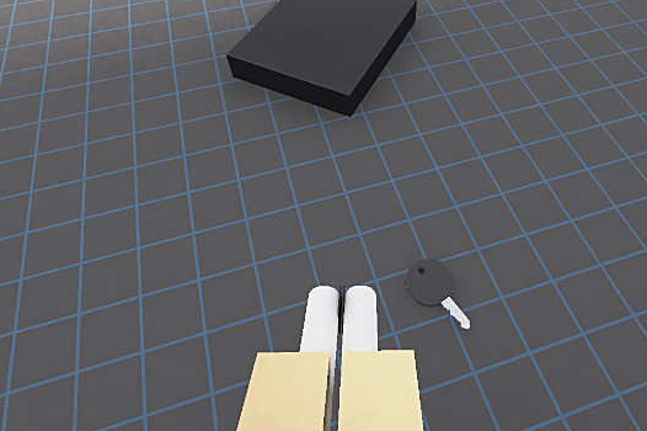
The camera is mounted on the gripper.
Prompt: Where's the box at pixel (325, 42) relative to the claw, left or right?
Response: left

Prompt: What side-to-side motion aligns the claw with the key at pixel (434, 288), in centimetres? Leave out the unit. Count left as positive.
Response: -4.7

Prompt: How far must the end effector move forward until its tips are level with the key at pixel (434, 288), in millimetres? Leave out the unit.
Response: 62

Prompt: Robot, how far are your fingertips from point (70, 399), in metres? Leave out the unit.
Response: 0.157

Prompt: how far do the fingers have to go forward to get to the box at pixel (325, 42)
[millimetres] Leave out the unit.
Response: 220

